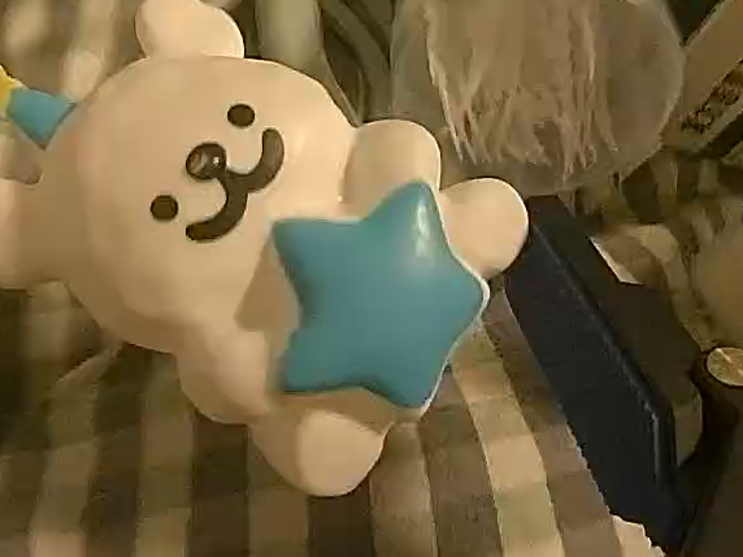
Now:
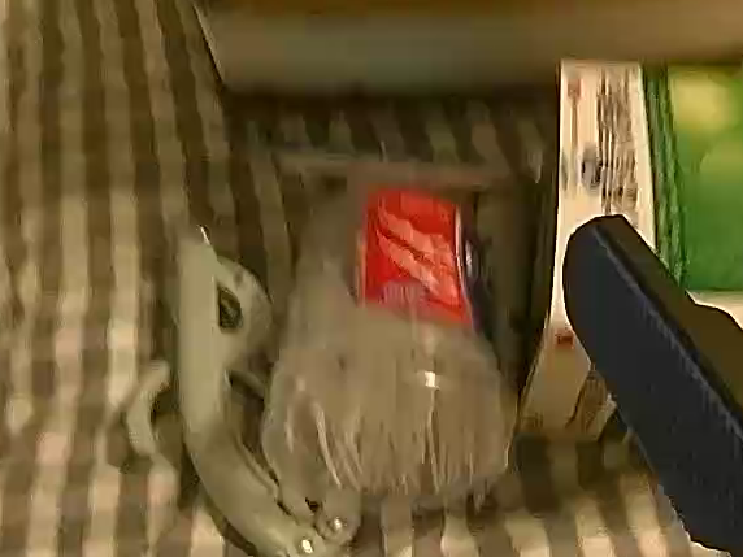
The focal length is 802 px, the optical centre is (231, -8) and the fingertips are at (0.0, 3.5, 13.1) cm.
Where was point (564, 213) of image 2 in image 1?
out of view
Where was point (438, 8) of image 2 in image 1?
out of view
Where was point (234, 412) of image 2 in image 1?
[320, 42]
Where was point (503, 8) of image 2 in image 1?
out of view
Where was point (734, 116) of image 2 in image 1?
out of view
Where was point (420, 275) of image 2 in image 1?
out of view
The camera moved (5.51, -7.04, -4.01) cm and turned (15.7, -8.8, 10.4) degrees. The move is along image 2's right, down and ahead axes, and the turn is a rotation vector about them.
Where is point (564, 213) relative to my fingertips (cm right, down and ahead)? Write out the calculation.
In image 1: out of view, so can't triangulate
Depth by eye ~ 18.9 cm
Right of the camera ~ 8.6 cm
Down from the camera ~ 5.7 cm
Offset = (right, down, depth) - fingertips = (8.6, 5.7, 18.9) - (0.0, 3.5, 13.1) = (8.6, 2.2, 5.8) cm
Between the fingers? no
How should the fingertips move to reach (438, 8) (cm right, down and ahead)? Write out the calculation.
In image 1: out of view, so can't triangulate
Depth by eye ~ 23.8 cm
Right of the camera ~ 6.3 cm
Down from the camera ~ 0.5 cm
Offset = (right, down, depth) - fingertips = (6.3, 0.5, 23.8) - (0.0, 3.5, 13.1) = (6.3, -3.0, 10.7) cm
Between the fingers? no
